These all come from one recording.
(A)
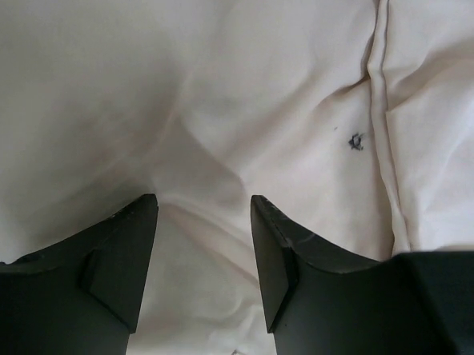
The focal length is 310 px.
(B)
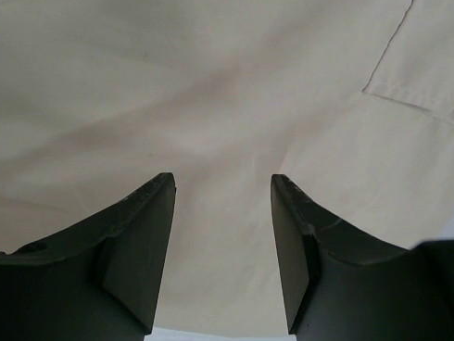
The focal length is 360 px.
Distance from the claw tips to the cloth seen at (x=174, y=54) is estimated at 9 centimetres.
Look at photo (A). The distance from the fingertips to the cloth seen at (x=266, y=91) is 6 centimetres.
